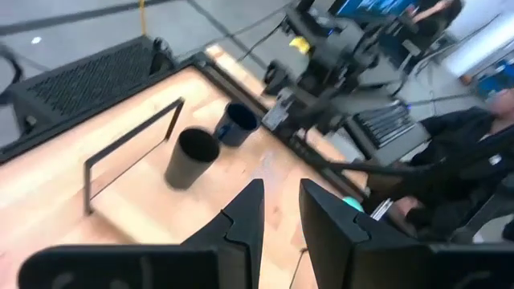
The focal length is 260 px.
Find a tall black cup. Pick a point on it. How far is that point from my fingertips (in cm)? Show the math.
Where the fingertips would meet: at (283, 192), depth ≈ 11.0 cm
Tall black cup: at (189, 159), depth ≈ 42.6 cm
Forward = object depth − fingertip depth = 42.6 − 11.0 = 31.6 cm
Right of the fingertips ≈ -12.3 cm
Down from the fingertips ≈ 0.1 cm
Total distance = √(forward² + right² + down²) = √(31.6² + (-12.3)² + 0.1²) = 33.9 cm
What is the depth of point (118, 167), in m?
0.533
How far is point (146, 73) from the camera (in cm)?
104.8
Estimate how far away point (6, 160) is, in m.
0.440
